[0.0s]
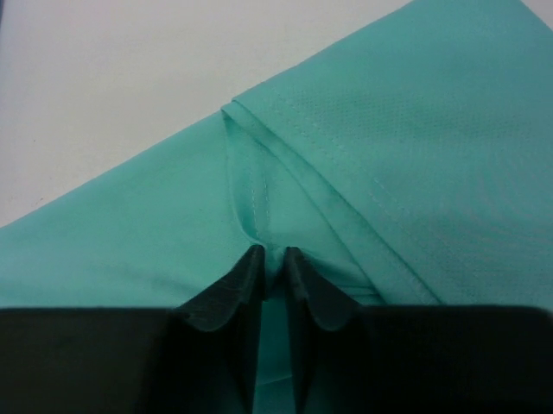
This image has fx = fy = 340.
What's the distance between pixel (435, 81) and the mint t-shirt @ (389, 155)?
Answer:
1.5 inches
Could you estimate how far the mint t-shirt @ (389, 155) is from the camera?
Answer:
5.6 inches
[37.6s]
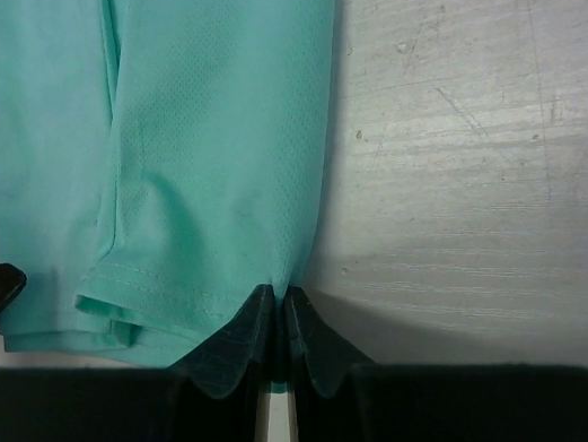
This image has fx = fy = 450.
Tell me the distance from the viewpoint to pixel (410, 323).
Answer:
5.1 inches
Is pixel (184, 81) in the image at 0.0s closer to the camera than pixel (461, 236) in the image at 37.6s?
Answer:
no
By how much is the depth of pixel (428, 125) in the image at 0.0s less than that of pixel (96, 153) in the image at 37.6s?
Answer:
2.6 inches
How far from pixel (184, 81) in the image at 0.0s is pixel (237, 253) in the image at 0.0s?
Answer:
4.1 inches
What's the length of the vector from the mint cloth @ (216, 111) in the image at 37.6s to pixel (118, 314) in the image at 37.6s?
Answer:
3.6 inches
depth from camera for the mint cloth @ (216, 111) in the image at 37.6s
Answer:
6.4 inches
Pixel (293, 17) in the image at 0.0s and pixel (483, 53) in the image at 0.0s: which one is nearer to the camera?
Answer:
pixel (483, 53) in the image at 0.0s
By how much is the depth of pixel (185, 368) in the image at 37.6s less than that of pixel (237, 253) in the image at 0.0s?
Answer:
3.2 inches
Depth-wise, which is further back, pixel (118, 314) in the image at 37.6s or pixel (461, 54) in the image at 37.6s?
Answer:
pixel (118, 314) in the image at 37.6s
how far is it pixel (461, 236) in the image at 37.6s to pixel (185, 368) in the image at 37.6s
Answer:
3.1 inches
